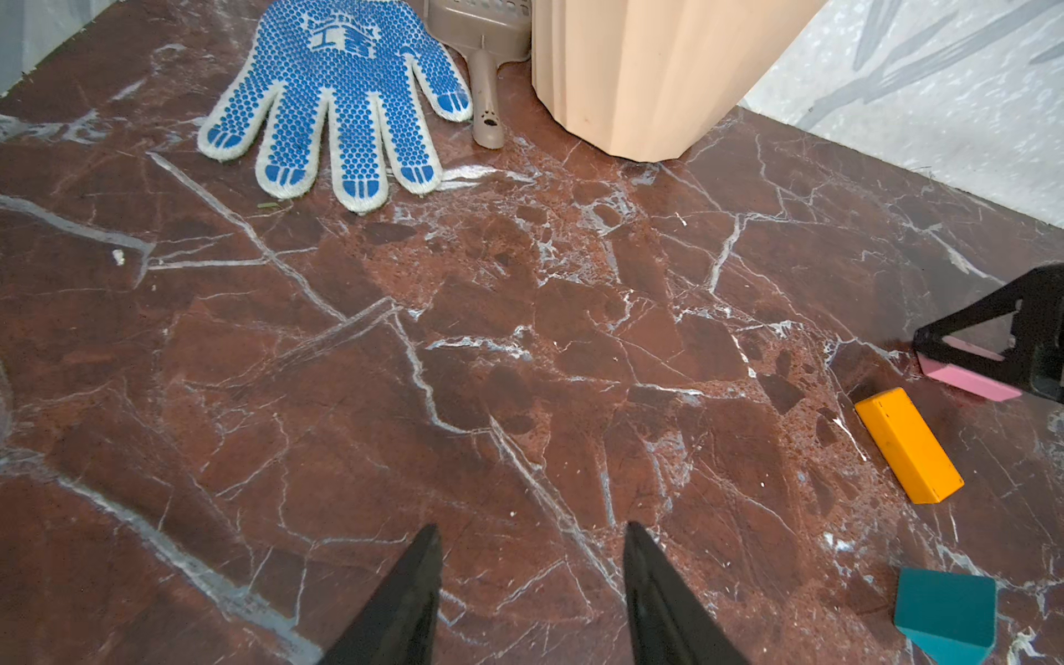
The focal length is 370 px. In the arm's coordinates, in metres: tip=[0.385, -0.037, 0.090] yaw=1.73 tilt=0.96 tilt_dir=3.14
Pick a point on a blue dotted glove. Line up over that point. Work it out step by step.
Blue dotted glove: at (338, 56)
Going straight down, the gripper lands at: (485, 543)
Offset right in the picture: about -0.114 m
Offset up in the picture: about 0.273 m
Picture right, in the arm's axes = (cos(yaw), sin(yaw)) = (cos(1.73), sin(1.73)) = (-0.159, 0.987)
Picture up, in the arm's axes = (-sin(yaw), cos(yaw)) = (-0.987, -0.159)
Move = offset right * picture right + offset up * picture up = -0.114 * (-0.159, 0.987) + 0.273 * (-0.987, -0.159) = (-0.251, -0.156) m
Goal = tip + move = (0.385, -0.037) + (-0.251, -0.156) = (0.134, -0.193) m
Distance to move = sqrt((-0.251)^2 + (-0.156)^2) = 0.296 m
Lined up already (within 0.02 m)? 0.296 >= 0.02, so no
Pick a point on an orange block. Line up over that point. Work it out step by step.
Orange block: at (925, 472)
Going straight down, the gripper lands at: (485, 543)
Offset right in the picture: about 0.253 m
Offset up in the picture: about 0.031 m
Picture right, in the arm's axes = (cos(yaw), sin(yaw)) = (cos(1.73), sin(1.73)) = (-0.159, 0.987)
Picture up, in the arm's axes = (-sin(yaw), cos(yaw)) = (-0.987, -0.159)
Move = offset right * picture right + offset up * picture up = 0.253 * (-0.159, 0.987) + 0.031 * (-0.987, -0.159) = (-0.071, 0.245) m
Goal = tip + move = (0.385, -0.037) + (-0.071, 0.245) = (0.314, 0.208) m
Distance to move = sqrt((-0.071)^2 + 0.245^2) = 0.255 m
Lined up already (within 0.02 m)? 0.255 >= 0.02, so no
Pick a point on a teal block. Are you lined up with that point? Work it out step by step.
Teal block: at (947, 605)
Going straight down, the gripper lands at: (485, 543)
Offset right in the picture: about 0.218 m
Offset up in the picture: about -0.027 m
Picture right, in the arm's axes = (cos(yaw), sin(yaw)) = (cos(1.73), sin(1.73)) = (-0.159, 0.987)
Picture up, in the arm's axes = (-sin(yaw), cos(yaw)) = (-0.987, -0.159)
Move = offset right * picture right + offset up * picture up = 0.218 * (-0.159, 0.987) + (-0.027) * (-0.987, -0.159) = (-0.008, 0.219) m
Goal = tip + move = (0.385, -0.037) + (-0.008, 0.219) = (0.377, 0.182) m
Distance to move = sqrt((-0.008)^2 + 0.219^2) = 0.219 m
Lined up (within 0.02 m)? 0.219 >= 0.02, so no
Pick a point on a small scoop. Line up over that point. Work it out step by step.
Small scoop: at (485, 29)
Going straight down, the gripper lands at: (485, 543)
Offset right in the picture: about -0.019 m
Offset up in the picture: about 0.322 m
Picture right, in the arm's axes = (cos(yaw), sin(yaw)) = (cos(1.73), sin(1.73)) = (-0.159, 0.987)
Picture up, in the arm's axes = (-sin(yaw), cos(yaw)) = (-0.987, -0.159)
Move = offset right * picture right + offset up * picture up = -0.019 * (-0.159, 0.987) + 0.322 * (-0.987, -0.159) = (-0.315, -0.070) m
Goal = tip + move = (0.385, -0.037) + (-0.315, -0.070) = (0.070, -0.107) m
Distance to move = sqrt((-0.315)^2 + (-0.070)^2) = 0.323 m
Lined up already (within 0.02 m)? 0.323 >= 0.02, so no
